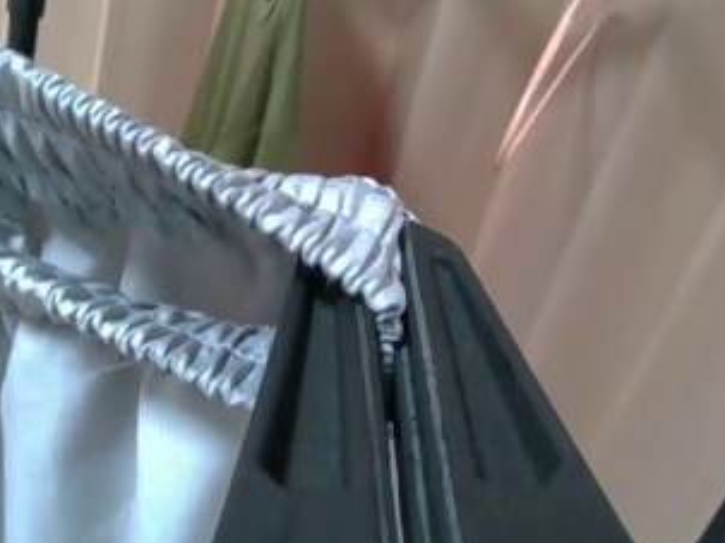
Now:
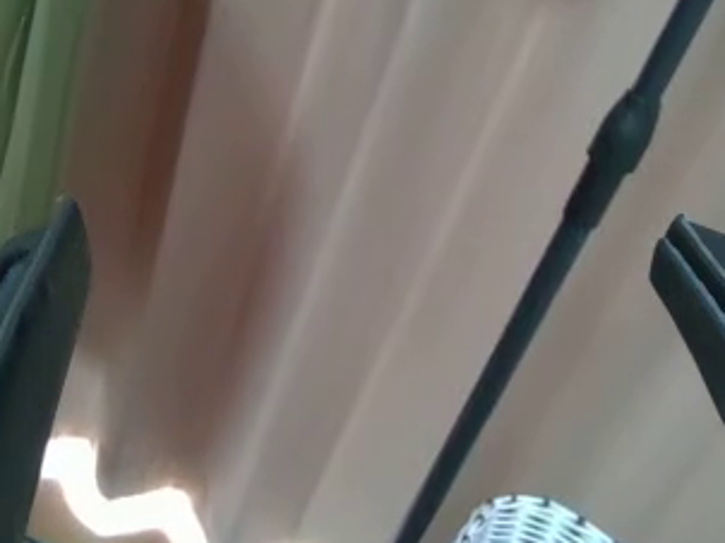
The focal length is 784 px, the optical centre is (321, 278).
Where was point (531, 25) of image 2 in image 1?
[723, 207]
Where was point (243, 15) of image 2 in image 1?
[419, 184]
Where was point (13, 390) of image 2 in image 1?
on the gripper
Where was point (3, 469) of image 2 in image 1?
on the gripper
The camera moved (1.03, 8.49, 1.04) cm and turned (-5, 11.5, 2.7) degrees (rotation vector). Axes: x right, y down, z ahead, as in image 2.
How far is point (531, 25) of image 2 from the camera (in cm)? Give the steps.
In image 1: (723, 207)
Lens distortion: small
With the camera's turn undone = (723, 207) rotated by (5, -11.5, -2.7) degrees = (539, 131)
Parallax in y = 131 - 25 = 106 px
Pixels from centre = 131 - 278 = -147 px
Depth = (focal length * move down - pixels from centre * move ahead) / parallax = (784 * 8.49 - (-147) * 1.04) / 106 = (6656.16 - (-152.88)) / 106 = 6809.04 / 106 = 64.2 cm
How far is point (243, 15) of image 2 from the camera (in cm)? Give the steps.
In image 1: (419, 184)
Lens distortion: small
With the camera's turn undone = (419, 184) rotated by (5, -11.5, -2.7) degrees = (255, 113)
Parallax in y = 113 - 15 = 98 px
Pixels from centre = 113 - 278 = -165 px
Depth = (focal length * move down - pixels from centre * move ahead) / parallax = (784 * 8.49 - (-165) * 1.04) / 98 = (6656.16 - (-171.6)) / 98 = 6827.76 / 98 = 69.7 cm
